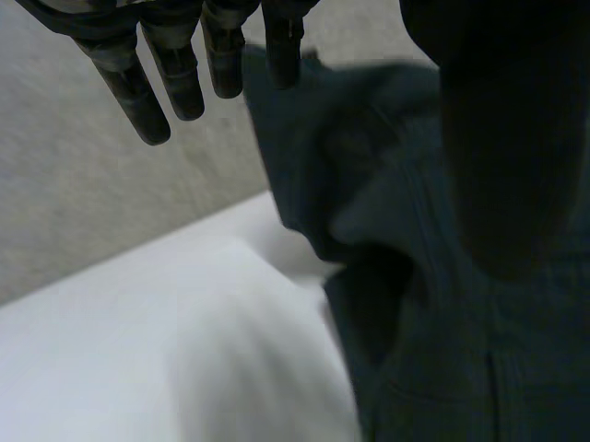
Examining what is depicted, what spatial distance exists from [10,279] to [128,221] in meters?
0.189

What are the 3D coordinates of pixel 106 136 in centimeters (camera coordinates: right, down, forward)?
(-30.1, -13.9, 57.2)

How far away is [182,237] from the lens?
61.4cm

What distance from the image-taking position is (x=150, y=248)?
0.605 m

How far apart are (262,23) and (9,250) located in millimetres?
556

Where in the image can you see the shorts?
(433, 277)

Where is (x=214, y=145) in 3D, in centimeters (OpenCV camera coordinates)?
(-14.7, -14.3, 65.2)

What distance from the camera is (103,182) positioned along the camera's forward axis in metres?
0.583

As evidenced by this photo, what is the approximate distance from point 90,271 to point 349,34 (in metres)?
0.653

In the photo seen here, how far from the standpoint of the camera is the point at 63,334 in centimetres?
42.0

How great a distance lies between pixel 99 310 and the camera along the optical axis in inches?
17.77

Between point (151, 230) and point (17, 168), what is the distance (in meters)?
0.211

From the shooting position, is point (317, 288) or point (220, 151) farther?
point (220, 151)

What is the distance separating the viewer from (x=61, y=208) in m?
0.564

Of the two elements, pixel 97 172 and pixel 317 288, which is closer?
pixel 317 288

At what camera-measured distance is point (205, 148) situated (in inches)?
25.42

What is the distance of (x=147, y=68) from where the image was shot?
577 mm

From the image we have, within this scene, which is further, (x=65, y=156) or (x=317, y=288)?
(x=65, y=156)
